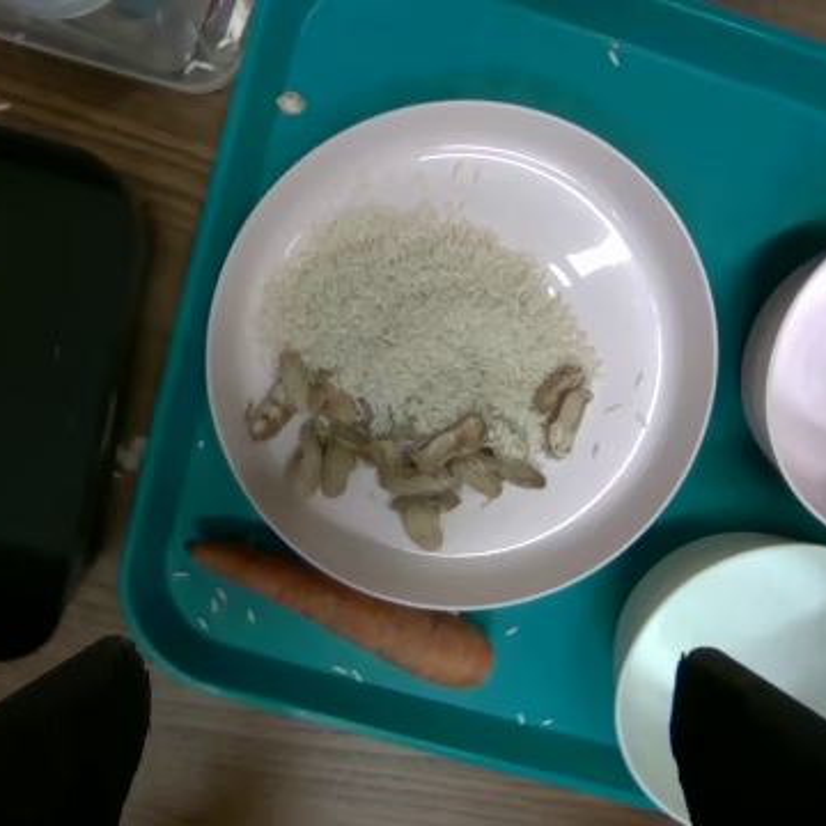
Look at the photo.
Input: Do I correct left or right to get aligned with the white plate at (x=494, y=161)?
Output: Right.
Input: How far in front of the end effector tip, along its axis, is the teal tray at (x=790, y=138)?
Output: 22.5 cm.
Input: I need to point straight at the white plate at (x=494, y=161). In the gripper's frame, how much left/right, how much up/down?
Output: 3.0 cm to the right, 3.6 cm up.
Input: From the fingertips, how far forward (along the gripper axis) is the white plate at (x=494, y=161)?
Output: 21.5 cm.
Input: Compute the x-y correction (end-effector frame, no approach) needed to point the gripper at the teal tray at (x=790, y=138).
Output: 14.2 cm to the right, 4.3 cm up.
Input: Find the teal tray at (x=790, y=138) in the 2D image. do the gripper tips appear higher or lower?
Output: Lower.
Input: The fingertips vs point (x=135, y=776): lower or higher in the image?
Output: Higher.
